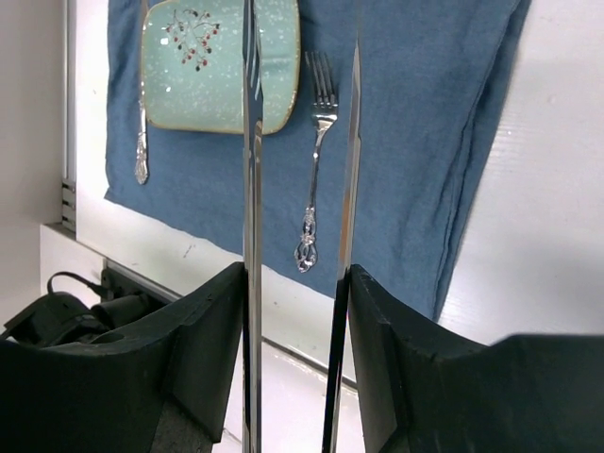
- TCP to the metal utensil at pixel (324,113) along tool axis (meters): 0.212
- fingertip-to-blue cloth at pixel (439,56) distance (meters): 0.221
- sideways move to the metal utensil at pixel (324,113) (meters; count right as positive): 0.017
